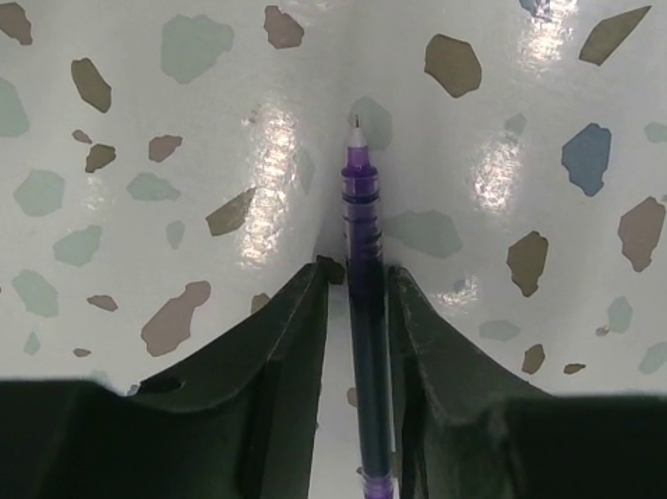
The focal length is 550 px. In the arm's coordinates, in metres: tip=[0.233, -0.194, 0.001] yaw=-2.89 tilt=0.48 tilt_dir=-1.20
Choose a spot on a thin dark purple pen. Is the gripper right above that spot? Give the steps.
Thin dark purple pen: pixel (360, 176)
Spot straight below the gripper: (357, 277)
Gap right in the picture ≈ 0.001 m
Gap up in the picture ≈ 0.030 m
Picture right, in the arm's axes = (cos(yaw), sin(yaw)) = (cos(-2.89), sin(-2.89)) = (-0.969, -0.249)
Picture up, in the arm's axes = (-sin(yaw), cos(yaw)) = (0.249, -0.969)
Move = gap right × picture right + gap up × picture up = 0.001 × (-0.969, -0.249) + 0.030 × (0.249, -0.969) = (0.007, -0.029) m
New position = tip + move = (0.233, -0.194) + (0.007, -0.029) = (0.240, -0.223) m
Distance to move = √(0.007² + (-0.029)²) = 0.030 m
Lined up (within 0.02 m)? 0.030 ≥ 0.02, so no
